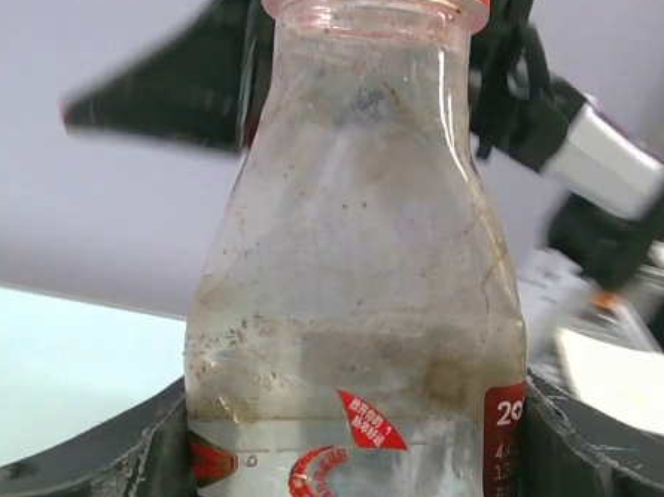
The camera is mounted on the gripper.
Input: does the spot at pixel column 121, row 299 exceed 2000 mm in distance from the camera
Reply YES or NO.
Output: NO
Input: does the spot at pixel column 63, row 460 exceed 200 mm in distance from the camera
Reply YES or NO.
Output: NO
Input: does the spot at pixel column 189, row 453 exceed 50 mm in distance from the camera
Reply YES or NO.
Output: YES
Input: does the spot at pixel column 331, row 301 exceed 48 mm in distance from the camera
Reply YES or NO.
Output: YES
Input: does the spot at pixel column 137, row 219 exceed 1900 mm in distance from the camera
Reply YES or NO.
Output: NO
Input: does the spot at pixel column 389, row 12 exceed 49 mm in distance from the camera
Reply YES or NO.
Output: YES
